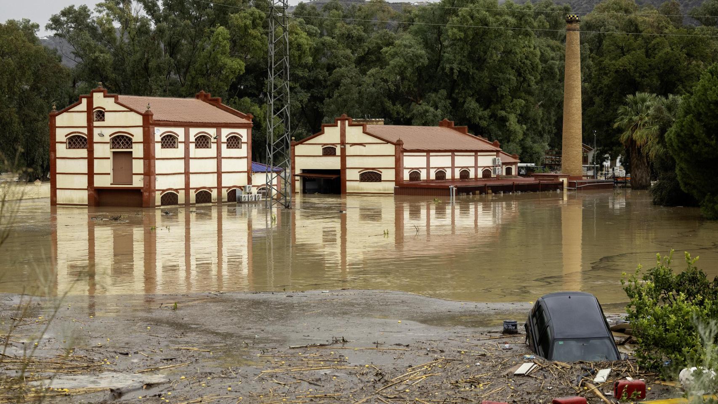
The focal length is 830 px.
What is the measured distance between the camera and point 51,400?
995 cm

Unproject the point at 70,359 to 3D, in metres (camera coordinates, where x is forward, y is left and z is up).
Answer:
(11.75, 4.10, -2.23)

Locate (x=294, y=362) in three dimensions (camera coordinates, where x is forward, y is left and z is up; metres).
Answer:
(12.02, 0.94, -2.33)

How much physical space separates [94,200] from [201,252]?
2523cm

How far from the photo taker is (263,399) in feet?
33.7

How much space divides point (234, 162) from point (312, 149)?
41.2 ft

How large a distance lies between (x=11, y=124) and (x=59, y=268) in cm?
4742

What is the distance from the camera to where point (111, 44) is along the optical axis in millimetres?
79188

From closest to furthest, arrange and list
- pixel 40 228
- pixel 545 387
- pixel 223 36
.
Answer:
pixel 545 387
pixel 40 228
pixel 223 36

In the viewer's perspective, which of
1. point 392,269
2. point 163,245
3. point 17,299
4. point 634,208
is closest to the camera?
point 17,299

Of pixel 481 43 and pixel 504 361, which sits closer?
pixel 504 361

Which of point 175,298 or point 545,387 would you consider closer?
point 545,387

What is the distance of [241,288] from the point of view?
2022cm

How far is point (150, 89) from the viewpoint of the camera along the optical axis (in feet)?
247

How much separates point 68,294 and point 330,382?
9.79 m

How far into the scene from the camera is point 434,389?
1057 centimetres

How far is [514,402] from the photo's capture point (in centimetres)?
998

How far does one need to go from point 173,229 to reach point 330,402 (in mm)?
27105

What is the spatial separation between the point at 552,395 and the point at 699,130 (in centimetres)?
2976

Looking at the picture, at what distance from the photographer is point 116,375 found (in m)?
11.2

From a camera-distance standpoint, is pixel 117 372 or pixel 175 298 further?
pixel 175 298

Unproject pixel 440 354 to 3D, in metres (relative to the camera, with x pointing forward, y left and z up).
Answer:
(12.33, -1.21, -2.28)

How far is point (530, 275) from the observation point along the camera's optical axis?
22234 millimetres
